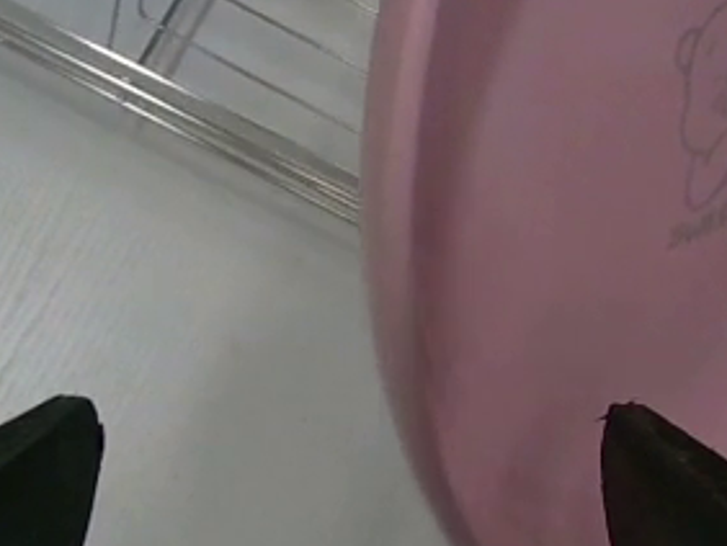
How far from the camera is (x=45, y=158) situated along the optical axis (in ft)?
1.55

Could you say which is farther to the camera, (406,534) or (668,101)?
(406,534)

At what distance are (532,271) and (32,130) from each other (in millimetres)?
361

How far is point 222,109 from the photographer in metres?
0.49

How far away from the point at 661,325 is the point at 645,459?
0.270 feet

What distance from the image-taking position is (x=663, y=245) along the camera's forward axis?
0.633 ft

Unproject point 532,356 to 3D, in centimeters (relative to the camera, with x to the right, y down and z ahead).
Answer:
(2.9, 1.4, 17.3)

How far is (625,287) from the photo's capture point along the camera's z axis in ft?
0.62

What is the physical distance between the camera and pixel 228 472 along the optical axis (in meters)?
0.46

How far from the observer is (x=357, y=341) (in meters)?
0.48

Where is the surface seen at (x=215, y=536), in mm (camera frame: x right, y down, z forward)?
(-66, 117, 447)

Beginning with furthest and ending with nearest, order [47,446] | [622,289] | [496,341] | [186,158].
[186,158]
[622,289]
[496,341]
[47,446]

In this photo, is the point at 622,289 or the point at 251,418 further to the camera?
the point at 251,418

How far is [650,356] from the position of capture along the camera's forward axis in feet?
0.65

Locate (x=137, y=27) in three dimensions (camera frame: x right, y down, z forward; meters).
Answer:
(-0.109, -0.119, 0.496)

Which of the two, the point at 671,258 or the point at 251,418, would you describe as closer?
the point at 671,258

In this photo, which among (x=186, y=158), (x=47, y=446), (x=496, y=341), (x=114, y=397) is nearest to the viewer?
(x=47, y=446)

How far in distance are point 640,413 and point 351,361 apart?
1.139ft

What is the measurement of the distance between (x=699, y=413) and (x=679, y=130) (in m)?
0.06

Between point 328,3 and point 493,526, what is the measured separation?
1.310ft

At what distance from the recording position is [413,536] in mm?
463

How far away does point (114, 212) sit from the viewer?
0.47 meters

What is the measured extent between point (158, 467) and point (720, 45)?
1.086 feet
